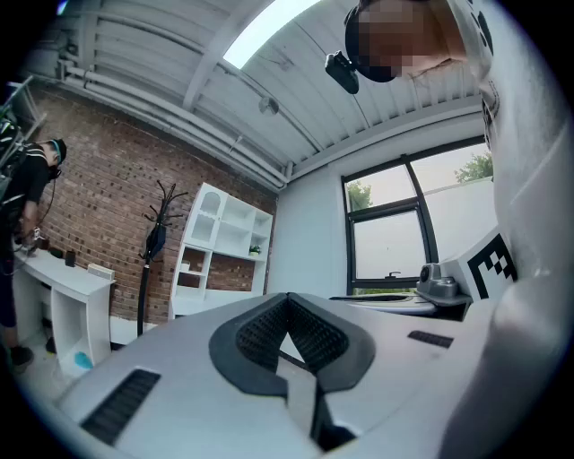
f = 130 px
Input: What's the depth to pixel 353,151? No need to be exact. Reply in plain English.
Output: Around 1.7 m.
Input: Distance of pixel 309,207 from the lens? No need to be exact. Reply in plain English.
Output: Looks like 2.0 m.
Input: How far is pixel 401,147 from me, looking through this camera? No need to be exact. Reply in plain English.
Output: 1.4 m, roughly.
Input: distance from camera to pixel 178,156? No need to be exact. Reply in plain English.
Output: About 1.4 m from the camera.
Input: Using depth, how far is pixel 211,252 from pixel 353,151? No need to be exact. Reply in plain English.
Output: My estimate is 2.3 m.
